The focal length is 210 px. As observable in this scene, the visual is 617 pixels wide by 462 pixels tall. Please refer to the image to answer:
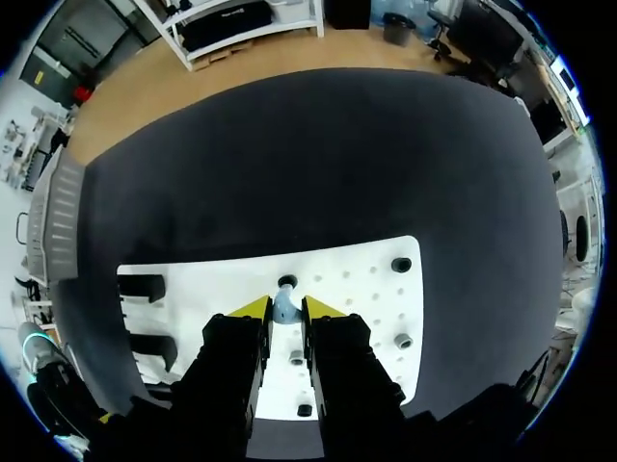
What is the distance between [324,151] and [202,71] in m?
1.741

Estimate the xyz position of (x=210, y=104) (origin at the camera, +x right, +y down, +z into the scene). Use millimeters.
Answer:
(-94, -135, 185)

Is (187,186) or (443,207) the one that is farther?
(187,186)

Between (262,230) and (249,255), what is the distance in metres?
0.022

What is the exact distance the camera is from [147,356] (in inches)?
5.73

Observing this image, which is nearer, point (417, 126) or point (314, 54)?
point (417, 126)

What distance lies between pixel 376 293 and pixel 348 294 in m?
0.021

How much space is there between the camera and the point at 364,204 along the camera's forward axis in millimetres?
147

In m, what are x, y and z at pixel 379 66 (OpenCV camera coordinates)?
(0.574, -1.079, 0.990)

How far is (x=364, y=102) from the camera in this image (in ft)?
0.525

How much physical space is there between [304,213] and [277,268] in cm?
4.5

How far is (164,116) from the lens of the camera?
0.199 metres

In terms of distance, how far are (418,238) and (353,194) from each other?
63mm

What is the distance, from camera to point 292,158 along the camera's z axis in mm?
160

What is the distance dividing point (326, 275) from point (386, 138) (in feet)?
0.409

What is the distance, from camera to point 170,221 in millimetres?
167

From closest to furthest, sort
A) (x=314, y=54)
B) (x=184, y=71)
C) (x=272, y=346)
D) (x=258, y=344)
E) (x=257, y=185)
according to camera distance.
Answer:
(x=258, y=344), (x=272, y=346), (x=257, y=185), (x=314, y=54), (x=184, y=71)

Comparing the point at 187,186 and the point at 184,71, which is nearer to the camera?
the point at 187,186

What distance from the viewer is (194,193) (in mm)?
168

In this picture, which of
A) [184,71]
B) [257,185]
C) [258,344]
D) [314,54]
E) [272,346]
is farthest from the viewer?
[184,71]

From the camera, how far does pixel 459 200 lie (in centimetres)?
13.6

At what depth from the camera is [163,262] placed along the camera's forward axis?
16.3cm

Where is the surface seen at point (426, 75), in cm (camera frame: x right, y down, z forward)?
(16.0, -18.2, 15.8)
